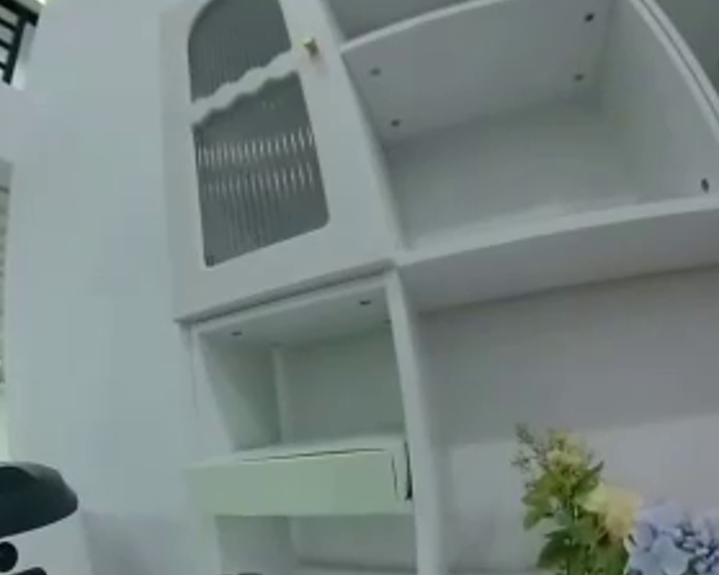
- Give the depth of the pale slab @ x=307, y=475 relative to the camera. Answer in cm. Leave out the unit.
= 33.5
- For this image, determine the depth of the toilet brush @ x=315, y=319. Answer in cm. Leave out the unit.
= not visible
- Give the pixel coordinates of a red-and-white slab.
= no red-and-white slab visible
